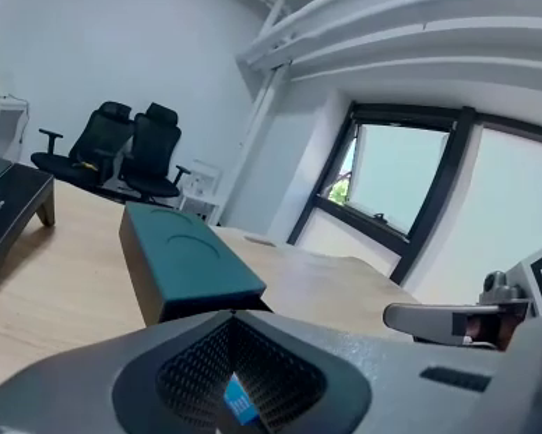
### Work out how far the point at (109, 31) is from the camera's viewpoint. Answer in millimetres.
1264 millimetres or so.

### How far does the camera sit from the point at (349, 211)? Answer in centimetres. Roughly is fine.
156 centimetres.

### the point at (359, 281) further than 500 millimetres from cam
Yes.

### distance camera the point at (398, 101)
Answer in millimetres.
Maybe 1334 millimetres.

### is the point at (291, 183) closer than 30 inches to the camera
No.

